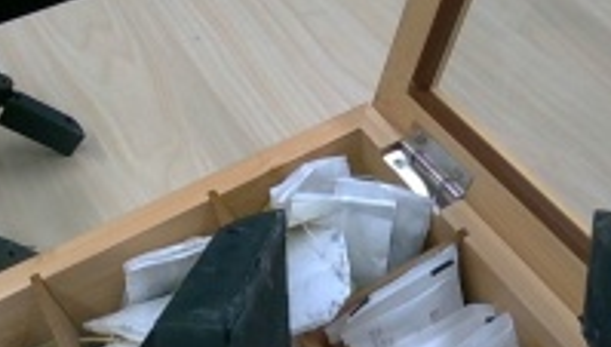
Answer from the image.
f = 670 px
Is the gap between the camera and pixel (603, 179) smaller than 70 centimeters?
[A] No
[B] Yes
B
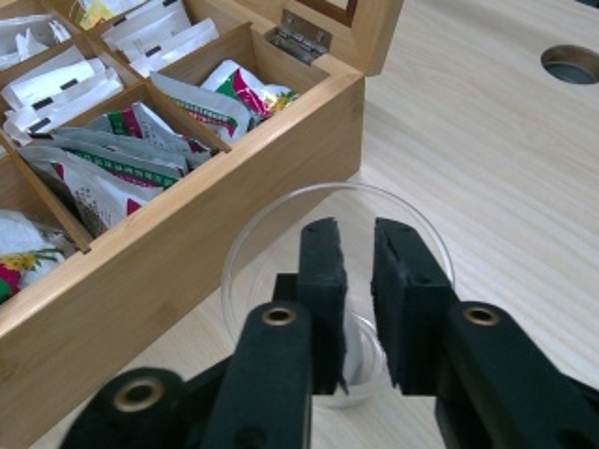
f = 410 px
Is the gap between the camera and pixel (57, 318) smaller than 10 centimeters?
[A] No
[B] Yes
A
